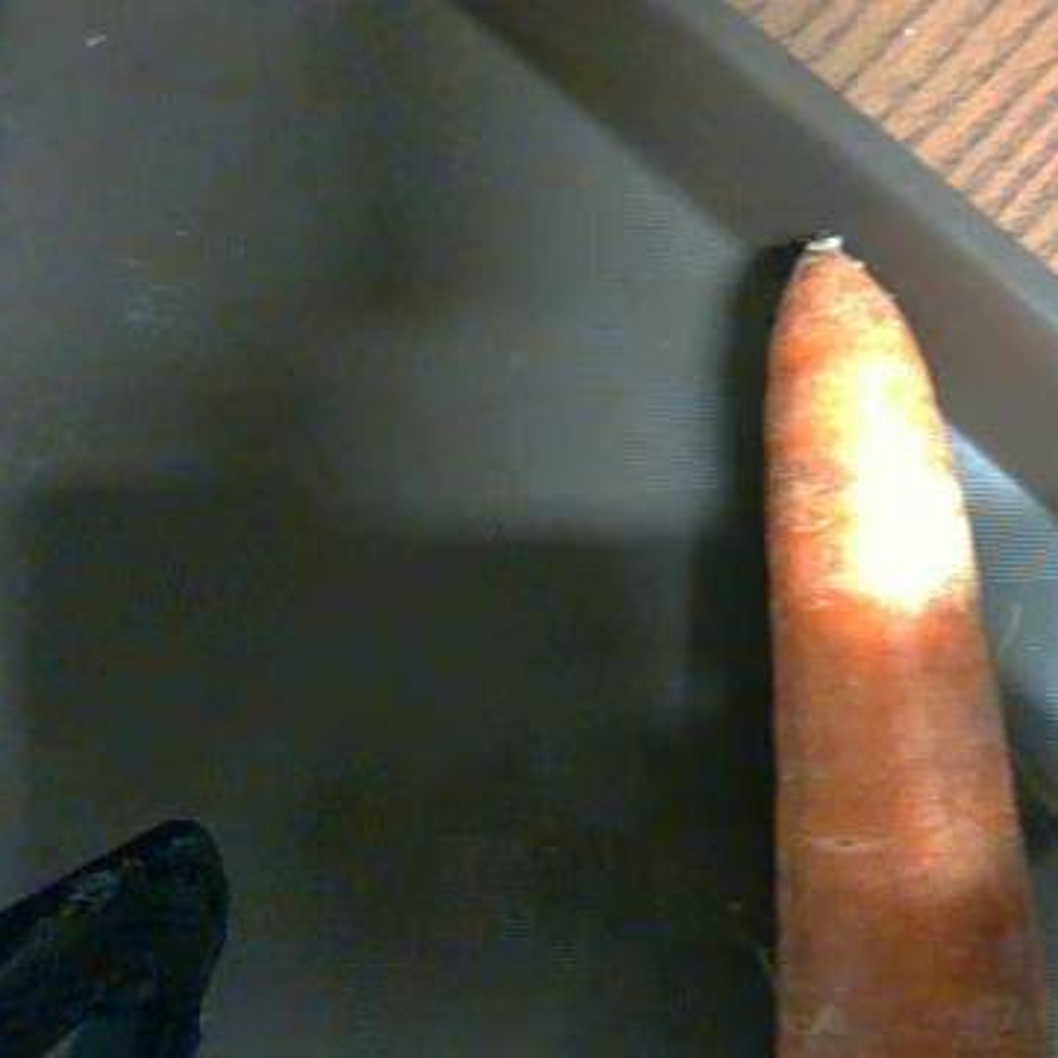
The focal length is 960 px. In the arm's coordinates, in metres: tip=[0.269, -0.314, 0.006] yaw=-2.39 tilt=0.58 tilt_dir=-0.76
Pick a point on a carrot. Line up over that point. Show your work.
Carrot: pixel (909, 953)
Where the gripper would land: (671, 842)
Error right in the image ~ 0.021 m
Error up in the image ~ -0.003 m
Image right, in the arm's axes = (cos(yaw), sin(yaw)) = (cos(-2.39), sin(-2.39)) = (-0.731, -0.683)
Image up, in the arm's axes = (-sin(yaw), cos(yaw)) = (0.683, -0.731)
Move = error right * image right + error up * image up = 0.021 * (-0.731, -0.683) + (-0.003) * (0.683, -0.731) = (-0.017, -0.012) m
New position = tip + move = (0.269, -0.314) + (-0.017, -0.012) = (0.252, -0.326) m
Distance to move = sqrt((-0.017)**2 + (-0.012)**2) = 0.021 m
Lined up already (within 0.02 m)? 0.021 >= 0.02, so no
